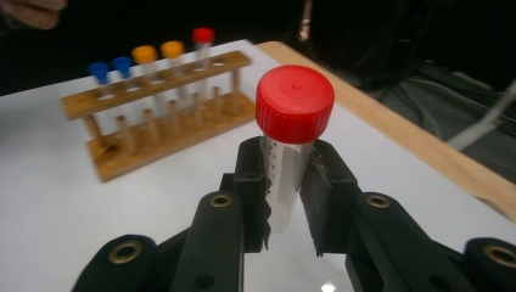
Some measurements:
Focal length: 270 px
Would you say the orange cap seen at <144, 52> or the red cap seen at <295, 90> is farther from the camera?
=> the orange cap
How wide is the red cap seen at <295, 90>, for grasping purposes in cm?
=> 1.7 centimetres
Please tell me the depth of the wooden rack seen at <125, 149> as seen from the camera. Answer in cm.
=> 33.8 centimetres
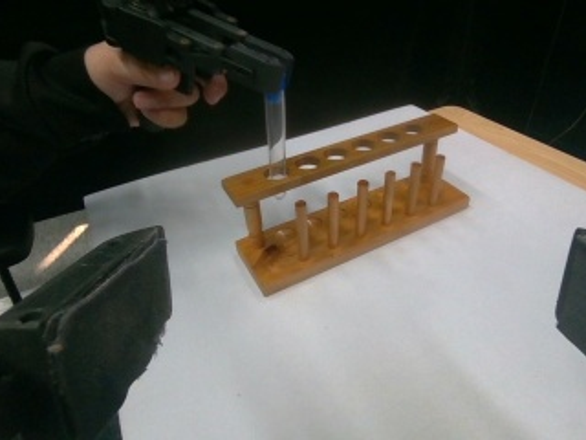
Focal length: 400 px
How wide is the wooden tube rack seen at <306, 244>, for grasping purposes in cm?
=> 10.4 centimetres
Please tell me the depth of the wooden tube rack seen at <306, 244> as seen from the camera. Answer in cm.
=> 34.8 centimetres
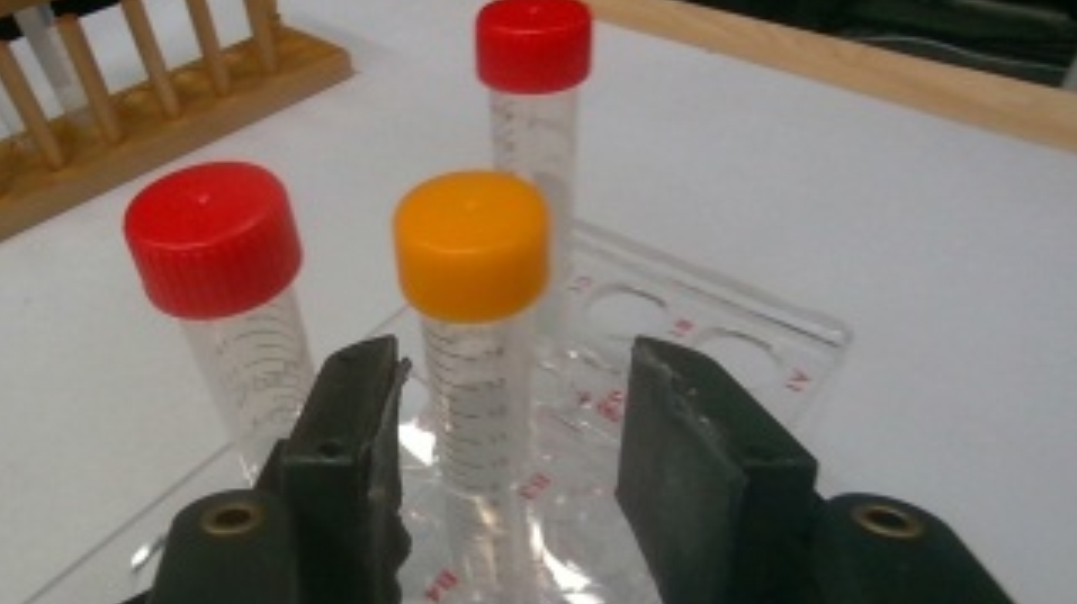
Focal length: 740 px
How wide is the orange cap seen at <470, 221>, for grasping purposes in cm?
=> 1.9 centimetres
Please tell me the depth of the red cap seen at <211, 234> as seen from the camera. Answer in cm.
=> 8.7 centimetres
